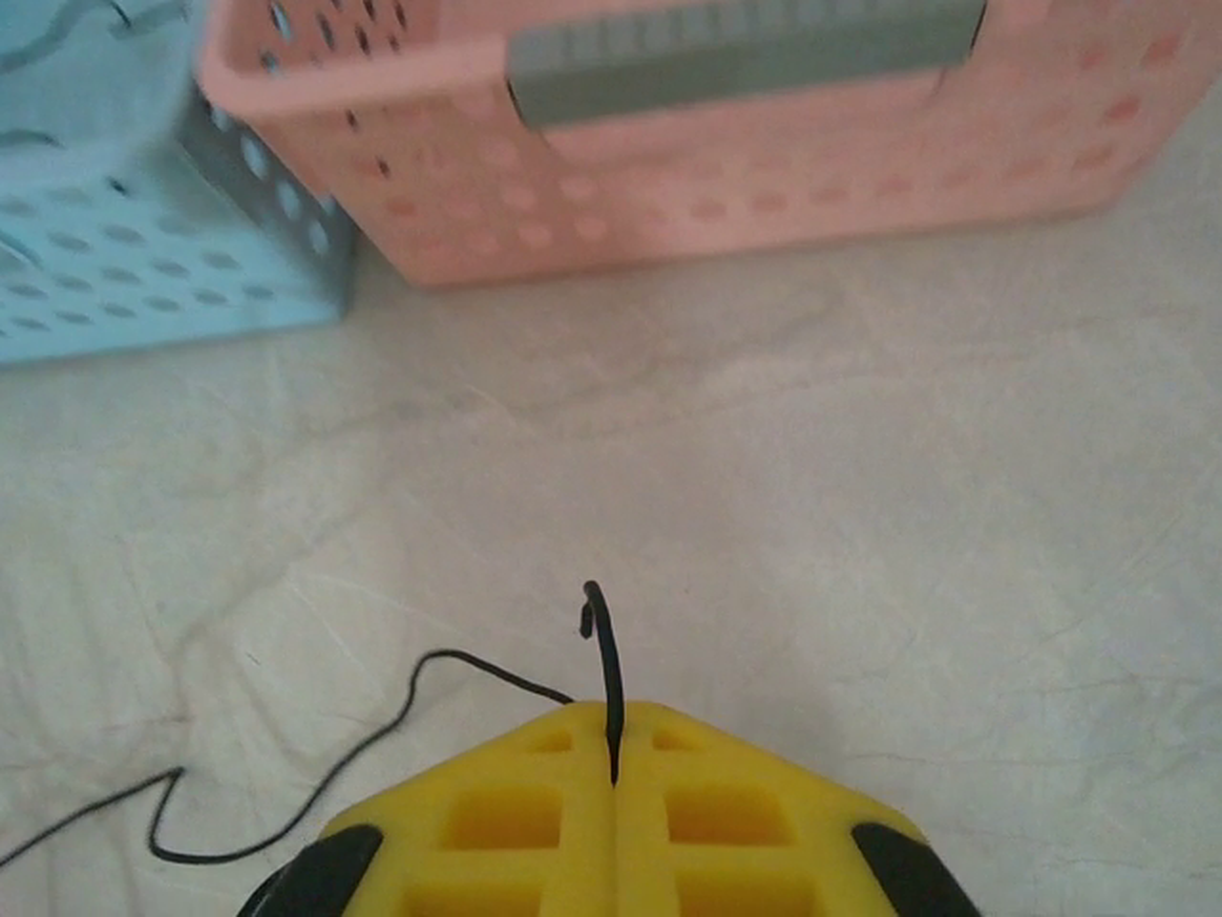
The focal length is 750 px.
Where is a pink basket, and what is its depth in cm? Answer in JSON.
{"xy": [379, 96], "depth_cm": 13.6}
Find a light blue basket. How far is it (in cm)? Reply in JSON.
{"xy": [155, 228], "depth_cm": 17.4}
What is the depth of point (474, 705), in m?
0.177
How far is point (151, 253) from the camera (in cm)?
18.4
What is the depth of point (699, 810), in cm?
7.2
